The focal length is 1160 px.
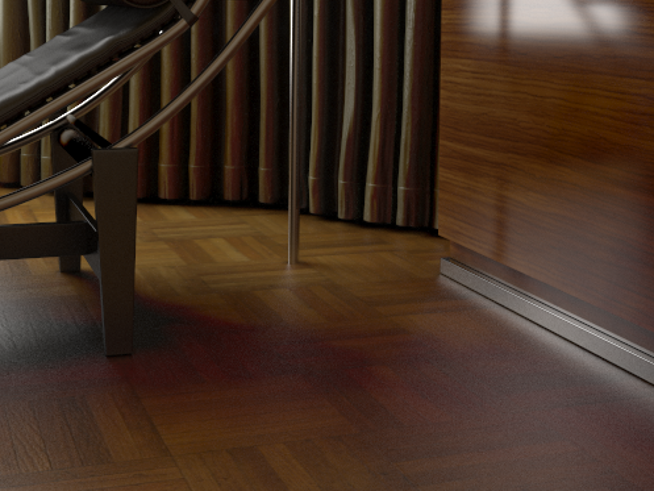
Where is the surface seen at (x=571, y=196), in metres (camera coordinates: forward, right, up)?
(2.01, 0.42, 0.08)

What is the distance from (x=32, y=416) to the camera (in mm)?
1691

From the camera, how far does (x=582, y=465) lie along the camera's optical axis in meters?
1.55

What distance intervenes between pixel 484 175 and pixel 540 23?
366 mm

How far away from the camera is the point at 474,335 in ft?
6.93

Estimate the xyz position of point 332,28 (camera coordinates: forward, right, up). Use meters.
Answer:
(3.04, 0.01, 0.57)

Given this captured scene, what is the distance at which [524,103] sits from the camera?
213 centimetres

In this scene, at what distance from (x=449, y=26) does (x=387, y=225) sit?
79 centimetres

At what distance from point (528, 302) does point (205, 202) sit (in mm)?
1399

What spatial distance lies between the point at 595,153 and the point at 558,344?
13.7 inches

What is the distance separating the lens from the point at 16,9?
3.46m

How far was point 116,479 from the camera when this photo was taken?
4.88ft

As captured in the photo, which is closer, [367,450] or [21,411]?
[367,450]

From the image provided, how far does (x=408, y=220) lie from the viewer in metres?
2.94

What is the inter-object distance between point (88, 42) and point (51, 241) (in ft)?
1.35

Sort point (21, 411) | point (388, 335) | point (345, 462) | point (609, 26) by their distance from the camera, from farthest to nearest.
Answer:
point (388, 335)
point (609, 26)
point (21, 411)
point (345, 462)

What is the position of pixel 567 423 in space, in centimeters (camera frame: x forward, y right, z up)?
(170, 34, -24)

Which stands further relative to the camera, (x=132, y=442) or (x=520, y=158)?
(x=520, y=158)

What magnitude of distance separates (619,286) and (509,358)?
22 centimetres

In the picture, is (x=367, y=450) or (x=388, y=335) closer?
(x=367, y=450)

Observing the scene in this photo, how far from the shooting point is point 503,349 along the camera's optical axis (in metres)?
2.03

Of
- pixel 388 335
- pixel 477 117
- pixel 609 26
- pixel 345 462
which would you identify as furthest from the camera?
pixel 477 117

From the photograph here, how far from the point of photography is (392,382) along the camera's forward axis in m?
1.85
